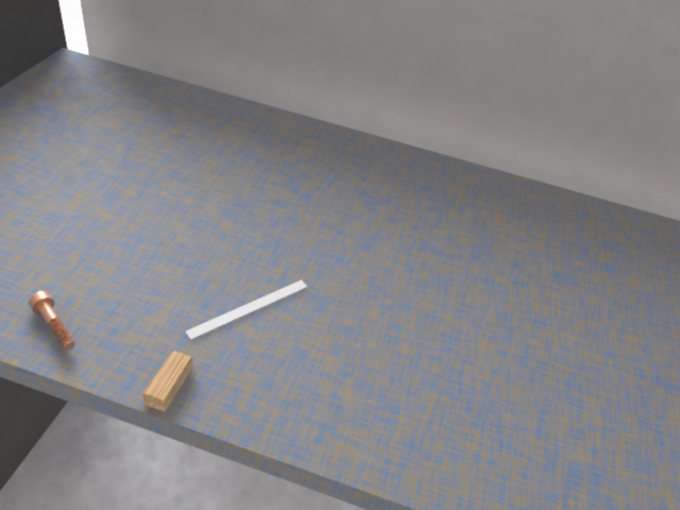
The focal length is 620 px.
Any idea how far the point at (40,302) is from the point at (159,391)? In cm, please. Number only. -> 17.3
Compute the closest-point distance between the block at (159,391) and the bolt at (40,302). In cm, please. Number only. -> 9.4
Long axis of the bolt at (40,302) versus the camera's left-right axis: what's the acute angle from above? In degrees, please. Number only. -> 50
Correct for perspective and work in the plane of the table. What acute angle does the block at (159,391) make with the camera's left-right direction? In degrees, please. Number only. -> 72
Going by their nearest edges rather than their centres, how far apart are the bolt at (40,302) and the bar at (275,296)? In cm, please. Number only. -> 10.9
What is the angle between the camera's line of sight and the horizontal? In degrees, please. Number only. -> 43
